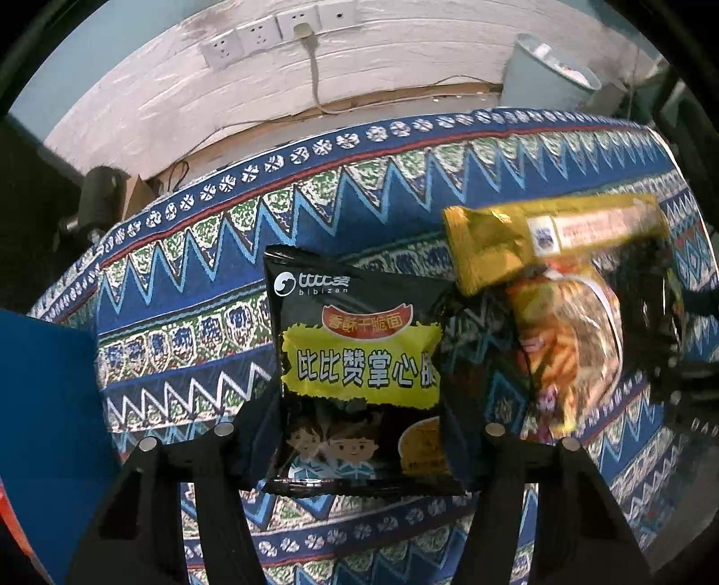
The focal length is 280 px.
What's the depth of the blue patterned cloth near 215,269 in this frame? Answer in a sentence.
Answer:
Measured from the camera, the blue patterned cloth near 215,269 is 0.134 m away.
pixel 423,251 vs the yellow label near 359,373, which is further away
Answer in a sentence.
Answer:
In this photo, of pixel 423,251 and the yellow label near 359,373, the more distant one is pixel 423,251.
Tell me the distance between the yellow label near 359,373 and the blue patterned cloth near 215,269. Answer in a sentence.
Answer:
The distance from the yellow label near 359,373 to the blue patterned cloth near 215,269 is 0.098 m.
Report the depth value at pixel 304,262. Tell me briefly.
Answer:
Looking through the camera, pixel 304,262 is about 0.109 m away.
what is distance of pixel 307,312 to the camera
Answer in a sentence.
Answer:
From where the picture was taken, pixel 307,312 is about 0.100 m away.
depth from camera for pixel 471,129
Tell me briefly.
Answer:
The image puts pixel 471,129 at a depth of 0.132 m.
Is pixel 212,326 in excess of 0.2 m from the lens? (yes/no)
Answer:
no
